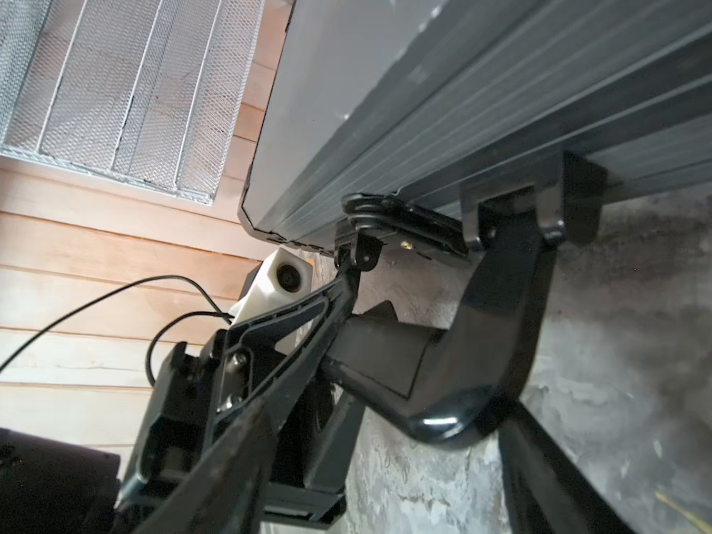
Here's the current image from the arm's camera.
Is the gripper lined up with the latch seen at (395, 224) to within 5 centimeters? yes
Looking down the gripper's axis, how far ahead of the tips is the latch seen at (395, 224)? [centimeters] roughly 4.9 centimeters
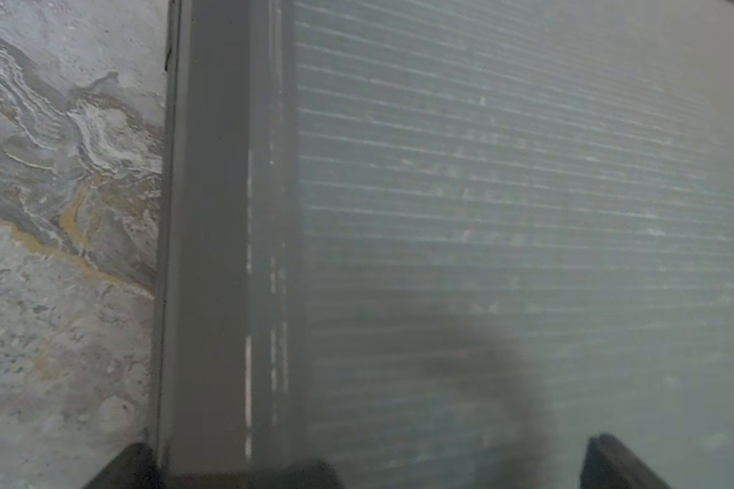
Looking down the gripper's axis, how far ahead of the tips is the ribbed lid seen at (553, 195)? [centimeters] roughly 4.8 centimeters
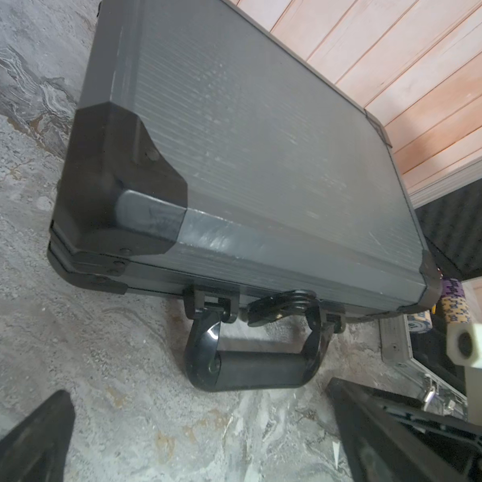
Looking down the gripper's axis, how far ahead of the tips is the latch seen at (282, 306)? [centimeters] roughly 8.4 centimeters
